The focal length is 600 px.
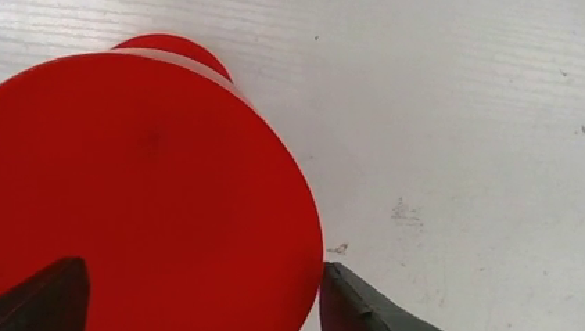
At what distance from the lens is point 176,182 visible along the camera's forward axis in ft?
0.434

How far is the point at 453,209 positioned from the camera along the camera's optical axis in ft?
1.062

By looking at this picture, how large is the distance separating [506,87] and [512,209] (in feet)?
0.212

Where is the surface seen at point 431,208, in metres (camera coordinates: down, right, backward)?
(0.023, 0.071, -0.321)

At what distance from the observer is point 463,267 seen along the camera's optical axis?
1.094 feet

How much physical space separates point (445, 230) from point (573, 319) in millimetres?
98

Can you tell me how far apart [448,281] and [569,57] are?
0.128 meters

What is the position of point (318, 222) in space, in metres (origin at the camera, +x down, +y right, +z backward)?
(0.013, 0.005, -0.138)

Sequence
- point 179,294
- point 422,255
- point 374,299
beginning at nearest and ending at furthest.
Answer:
point 374,299, point 179,294, point 422,255

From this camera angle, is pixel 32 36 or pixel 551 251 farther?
pixel 551 251

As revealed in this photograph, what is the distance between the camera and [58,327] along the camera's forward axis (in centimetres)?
11.8

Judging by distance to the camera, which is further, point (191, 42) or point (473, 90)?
point (473, 90)

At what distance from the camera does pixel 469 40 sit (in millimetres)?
304

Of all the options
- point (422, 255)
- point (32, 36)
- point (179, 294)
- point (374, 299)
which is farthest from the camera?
point (422, 255)

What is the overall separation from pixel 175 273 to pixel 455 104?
21.1cm

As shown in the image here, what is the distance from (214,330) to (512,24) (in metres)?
0.232

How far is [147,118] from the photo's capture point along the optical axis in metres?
0.129

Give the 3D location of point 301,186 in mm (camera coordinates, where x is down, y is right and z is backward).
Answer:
(5, 2, -136)

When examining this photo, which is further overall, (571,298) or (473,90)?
(571,298)

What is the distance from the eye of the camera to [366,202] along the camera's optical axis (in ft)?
1.031

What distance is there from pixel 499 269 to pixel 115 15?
9.41 inches

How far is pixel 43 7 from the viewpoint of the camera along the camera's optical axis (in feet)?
0.865

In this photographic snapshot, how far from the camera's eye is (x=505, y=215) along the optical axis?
1.083 feet
